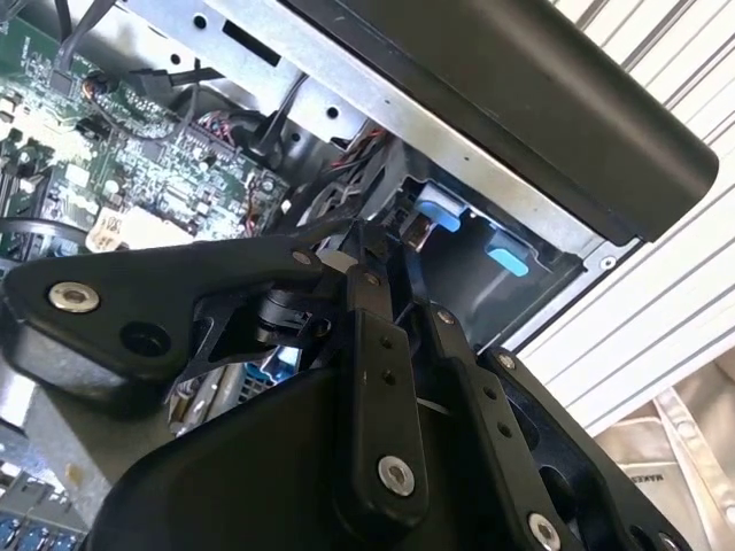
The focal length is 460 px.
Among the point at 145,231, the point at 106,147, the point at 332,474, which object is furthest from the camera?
the point at 145,231

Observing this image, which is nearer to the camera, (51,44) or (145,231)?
(51,44)

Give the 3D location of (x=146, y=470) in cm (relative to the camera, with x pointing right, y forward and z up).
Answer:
(-2.7, 5.6, -2.4)

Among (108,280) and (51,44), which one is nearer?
(108,280)

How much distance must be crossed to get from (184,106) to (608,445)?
61.1 cm

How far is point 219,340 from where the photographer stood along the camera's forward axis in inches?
3.90

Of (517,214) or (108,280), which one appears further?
(517,214)

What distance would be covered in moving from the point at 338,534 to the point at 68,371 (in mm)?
43

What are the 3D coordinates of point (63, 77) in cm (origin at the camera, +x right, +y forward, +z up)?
(-17.6, 26.2, 11.5)

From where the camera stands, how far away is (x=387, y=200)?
6.14 inches

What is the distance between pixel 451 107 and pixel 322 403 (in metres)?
0.087

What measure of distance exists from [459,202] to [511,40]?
5.2cm

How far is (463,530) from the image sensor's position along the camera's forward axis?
68mm

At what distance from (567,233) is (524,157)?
30 millimetres

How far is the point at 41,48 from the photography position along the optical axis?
0.254m

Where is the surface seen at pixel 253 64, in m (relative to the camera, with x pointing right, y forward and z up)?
(-0.046, 0.183, 0.085)

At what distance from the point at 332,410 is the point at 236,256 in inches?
1.55

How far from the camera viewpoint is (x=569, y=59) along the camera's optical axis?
0.392ft

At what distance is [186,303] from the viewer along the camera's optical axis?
7.8 centimetres

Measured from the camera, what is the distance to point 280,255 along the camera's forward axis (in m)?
0.107

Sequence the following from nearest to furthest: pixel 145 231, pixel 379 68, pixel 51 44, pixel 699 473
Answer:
pixel 379 68 < pixel 51 44 < pixel 145 231 < pixel 699 473

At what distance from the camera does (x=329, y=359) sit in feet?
0.317

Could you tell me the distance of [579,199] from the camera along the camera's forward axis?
136mm
